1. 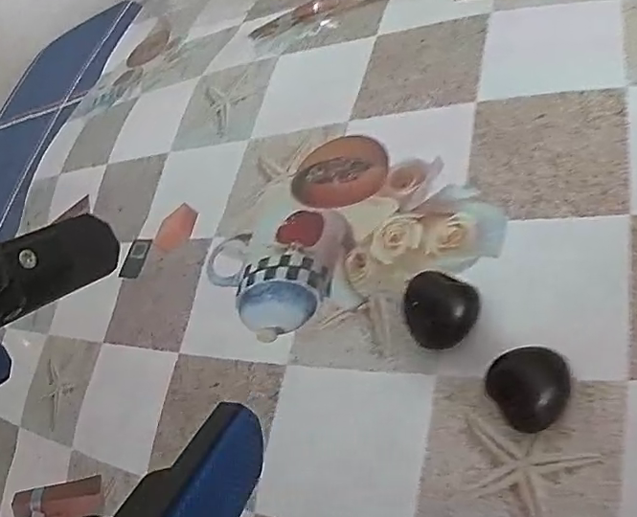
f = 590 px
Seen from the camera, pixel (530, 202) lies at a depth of 21.2 cm.
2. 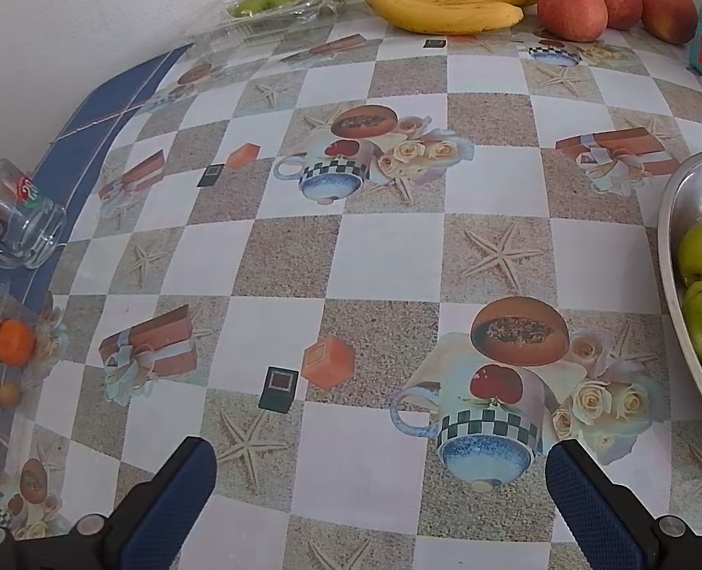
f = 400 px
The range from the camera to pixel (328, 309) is 23.1 cm.
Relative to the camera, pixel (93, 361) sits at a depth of 26.5 cm.
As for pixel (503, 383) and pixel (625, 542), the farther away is pixel (503, 383).
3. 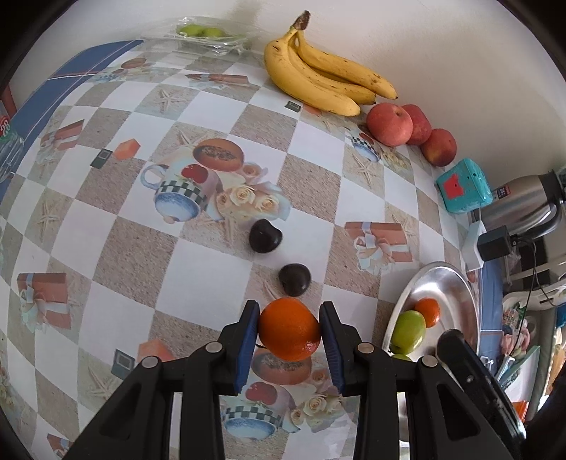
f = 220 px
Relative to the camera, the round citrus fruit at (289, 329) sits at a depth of 10.3 cm.
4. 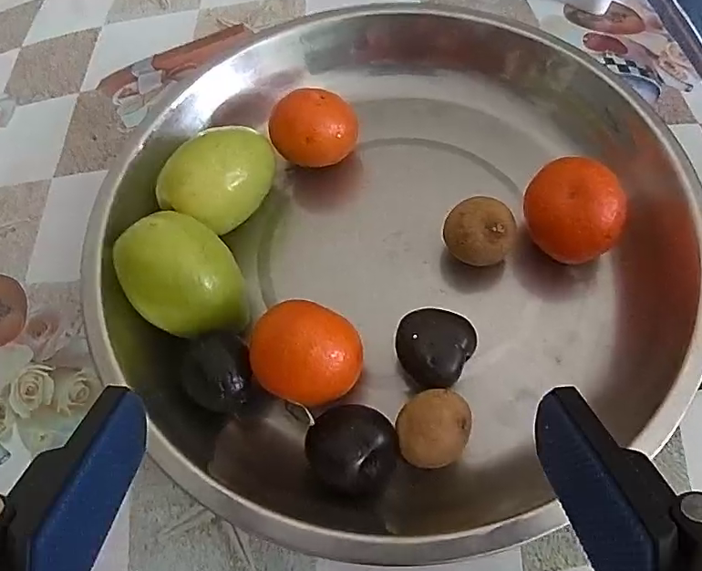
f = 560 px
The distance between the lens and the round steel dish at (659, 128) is 19.7 cm.
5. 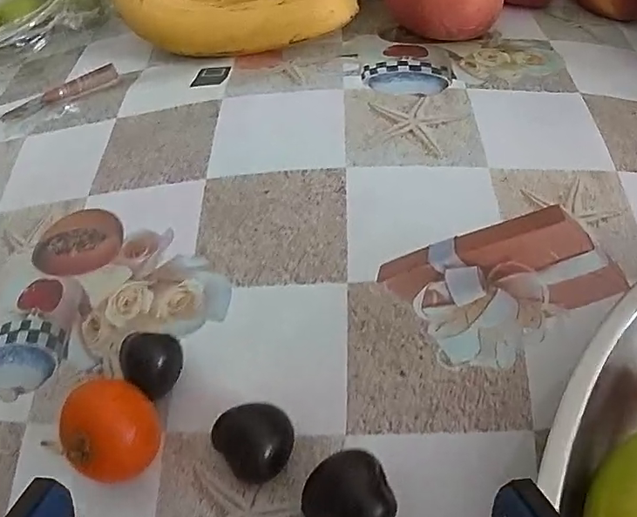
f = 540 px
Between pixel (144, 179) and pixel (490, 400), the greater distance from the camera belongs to pixel (144, 179).
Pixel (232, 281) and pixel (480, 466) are 12.2 cm apart.
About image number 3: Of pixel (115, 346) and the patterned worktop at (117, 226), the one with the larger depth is the patterned worktop at (117, 226).
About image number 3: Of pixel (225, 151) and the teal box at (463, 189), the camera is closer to pixel (225, 151).
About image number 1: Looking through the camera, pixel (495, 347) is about 19.3 cm away.
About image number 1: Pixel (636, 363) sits 16.4 cm from the camera.
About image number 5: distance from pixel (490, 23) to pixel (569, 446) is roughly 25.2 cm
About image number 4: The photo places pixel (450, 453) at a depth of 16.6 cm.
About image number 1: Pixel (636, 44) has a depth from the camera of 21.6 cm.
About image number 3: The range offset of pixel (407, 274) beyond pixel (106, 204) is 8.5 cm.
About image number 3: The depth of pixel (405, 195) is 26.8 cm.
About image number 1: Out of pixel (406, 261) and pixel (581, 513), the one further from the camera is pixel (406, 261).
